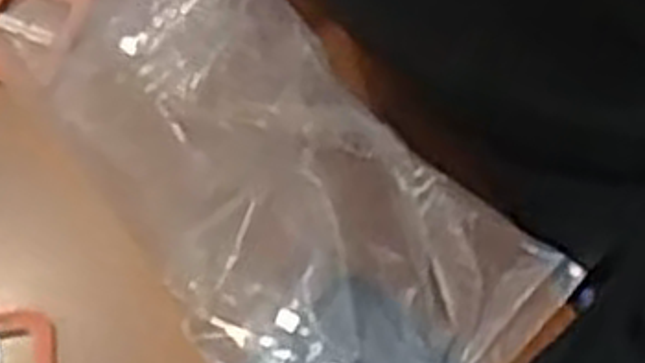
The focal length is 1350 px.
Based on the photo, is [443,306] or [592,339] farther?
[443,306]

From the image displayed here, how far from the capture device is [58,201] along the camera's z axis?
566 millimetres

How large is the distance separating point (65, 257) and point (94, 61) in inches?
3.31

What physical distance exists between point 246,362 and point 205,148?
83mm

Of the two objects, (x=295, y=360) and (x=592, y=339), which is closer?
(x=592, y=339)

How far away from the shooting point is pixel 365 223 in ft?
1.76

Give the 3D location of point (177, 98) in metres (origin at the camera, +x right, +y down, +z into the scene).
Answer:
(-0.055, -0.031, 0.513)

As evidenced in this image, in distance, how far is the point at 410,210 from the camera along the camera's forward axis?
21.64 inches

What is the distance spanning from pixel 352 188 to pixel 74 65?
0.14 meters

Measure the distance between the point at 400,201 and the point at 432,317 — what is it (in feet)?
0.16

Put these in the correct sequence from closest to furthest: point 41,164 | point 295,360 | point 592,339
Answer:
point 592,339, point 295,360, point 41,164

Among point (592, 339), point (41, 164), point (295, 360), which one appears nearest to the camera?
point (592, 339)

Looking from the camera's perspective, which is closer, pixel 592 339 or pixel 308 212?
pixel 592 339

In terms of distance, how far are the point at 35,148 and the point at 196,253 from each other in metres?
0.10

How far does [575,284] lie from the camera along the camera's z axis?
0.55m

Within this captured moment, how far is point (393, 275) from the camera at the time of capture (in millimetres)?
531

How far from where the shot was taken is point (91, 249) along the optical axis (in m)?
0.56

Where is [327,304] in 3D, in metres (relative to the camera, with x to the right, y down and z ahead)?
(0.002, 0.048, 0.524)

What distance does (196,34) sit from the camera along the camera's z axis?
0.51 metres

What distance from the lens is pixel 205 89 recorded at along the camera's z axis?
514 mm

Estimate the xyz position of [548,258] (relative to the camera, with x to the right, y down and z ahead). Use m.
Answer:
(0.093, 0.032, 0.555)

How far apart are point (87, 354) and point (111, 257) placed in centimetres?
4.1

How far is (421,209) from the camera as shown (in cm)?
55.4
